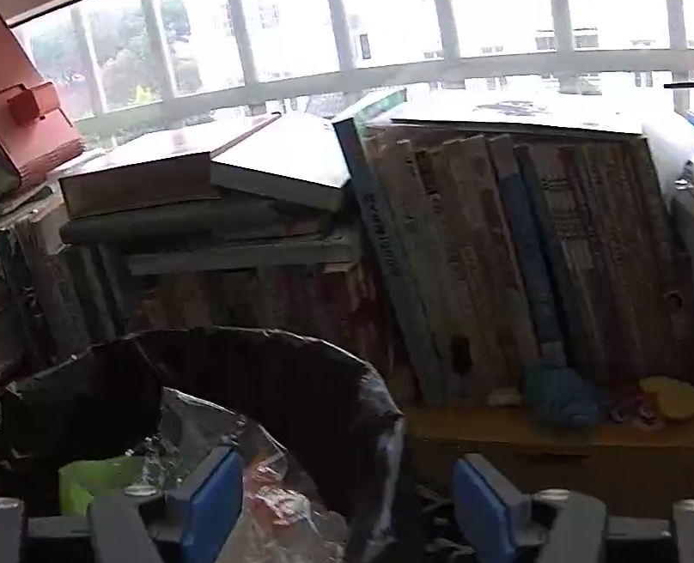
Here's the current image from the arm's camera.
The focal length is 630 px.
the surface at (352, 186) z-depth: 18.6 inches
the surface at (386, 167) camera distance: 18.5 inches
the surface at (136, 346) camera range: 15.5 inches
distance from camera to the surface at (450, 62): 25.4 inches
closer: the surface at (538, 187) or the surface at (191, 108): the surface at (538, 187)
